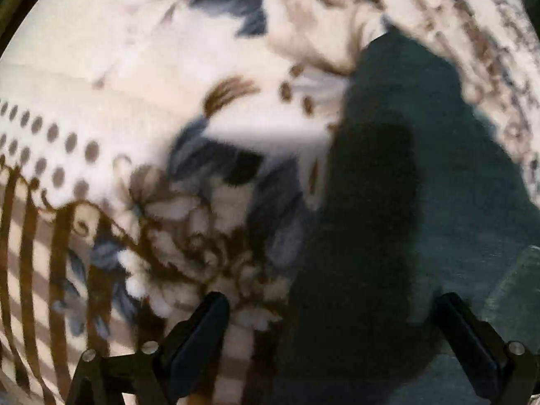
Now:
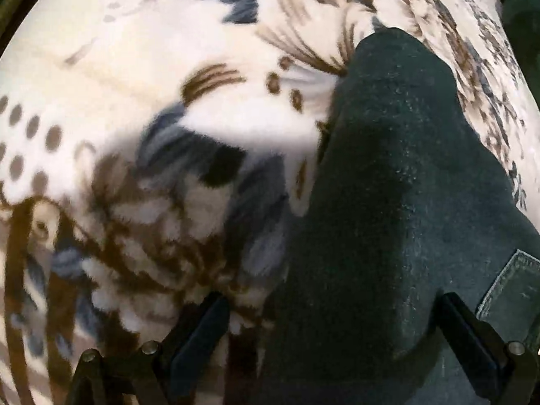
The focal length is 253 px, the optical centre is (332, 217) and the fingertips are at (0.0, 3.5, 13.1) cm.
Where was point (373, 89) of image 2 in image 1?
[377, 94]
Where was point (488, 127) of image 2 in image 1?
[509, 117]
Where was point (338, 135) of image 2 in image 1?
[346, 136]
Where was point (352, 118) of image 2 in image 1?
[358, 119]
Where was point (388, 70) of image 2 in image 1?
[392, 74]
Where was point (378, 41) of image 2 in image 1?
[383, 46]
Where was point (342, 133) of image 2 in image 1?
[350, 134]
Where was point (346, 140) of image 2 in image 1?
[352, 140]
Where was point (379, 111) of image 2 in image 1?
[383, 116]
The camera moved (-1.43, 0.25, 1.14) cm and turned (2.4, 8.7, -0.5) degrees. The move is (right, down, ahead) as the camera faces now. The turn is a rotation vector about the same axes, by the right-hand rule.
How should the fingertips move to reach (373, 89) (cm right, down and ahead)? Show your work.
Same point in image 1: (377, 94)
Lens distortion: large, but it has little effect on this depth
With the camera's turn undone = (377, 94) rotated by (-2.4, -8.7, 0.5) degrees = (339, 109)
Disparity in x = 339 - 373 = -34 px
Pixels from centre = 339 - 332 = 7 px
Depth = (focal length * move right - pixels from centre * move ahead) / disparity = (253 * (-1.43) - 7 * 1.14) / (-34) = (-361.79 - 7.98) / (-34) = -369.77 / (-34) = 10.9 cm
Right of the camera ~ 2.0 cm
Down from the camera ~ -6.2 cm
From the fingertips = (right, down, depth) - fingertips = (2.0, -6.2, 10.9) - (0.0, 3.5, 13.1) = (2.0, -9.7, -2.2) cm
Between the fingers? no
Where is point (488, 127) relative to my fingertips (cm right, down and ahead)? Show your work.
Same point in image 1: (509, 117)
Lens distortion: too large to triangulate
Depth ~ 22.6 cm
Right of the camera ~ 17.2 cm
Down from the camera ~ -9.9 cm
From the fingertips = (right, down, depth) - fingertips = (17.2, -9.9, 22.6) - (0.0, 3.5, 13.1) = (17.2, -13.4, 9.5) cm
Between the fingers? no
